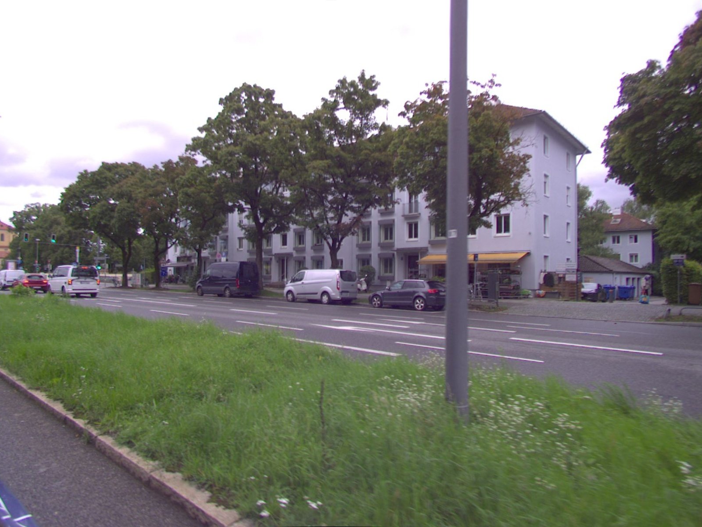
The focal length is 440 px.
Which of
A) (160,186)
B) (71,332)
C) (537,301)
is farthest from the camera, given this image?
(160,186)

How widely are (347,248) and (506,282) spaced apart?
50.5 ft

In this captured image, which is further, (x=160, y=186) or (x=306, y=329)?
(x=160, y=186)

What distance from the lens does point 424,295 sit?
2042cm

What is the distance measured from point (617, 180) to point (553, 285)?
8751 millimetres

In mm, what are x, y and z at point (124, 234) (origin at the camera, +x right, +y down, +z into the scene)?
(-21238, -2645, 40194)

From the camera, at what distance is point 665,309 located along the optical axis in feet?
65.9

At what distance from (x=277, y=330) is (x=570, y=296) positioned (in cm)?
2289

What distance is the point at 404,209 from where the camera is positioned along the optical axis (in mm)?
35484

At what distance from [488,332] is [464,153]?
9.37m

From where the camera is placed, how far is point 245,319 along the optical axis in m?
14.2

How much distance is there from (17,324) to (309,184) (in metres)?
21.0

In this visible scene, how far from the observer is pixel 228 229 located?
51474 millimetres

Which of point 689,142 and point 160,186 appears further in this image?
point 160,186

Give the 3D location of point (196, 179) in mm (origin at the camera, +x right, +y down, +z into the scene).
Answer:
(-11013, -5814, 30752)

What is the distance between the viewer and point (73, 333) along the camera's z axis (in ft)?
27.7

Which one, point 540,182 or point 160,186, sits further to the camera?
point 160,186

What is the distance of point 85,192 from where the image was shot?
44.6 meters

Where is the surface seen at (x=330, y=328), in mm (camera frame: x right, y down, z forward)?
(-584, 1747, 12049)

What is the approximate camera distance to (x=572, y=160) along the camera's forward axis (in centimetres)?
3621

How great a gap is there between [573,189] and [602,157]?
17.2 meters

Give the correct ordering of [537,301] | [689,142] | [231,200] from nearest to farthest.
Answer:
[689,142]
[537,301]
[231,200]

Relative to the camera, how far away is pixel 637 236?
6535 cm
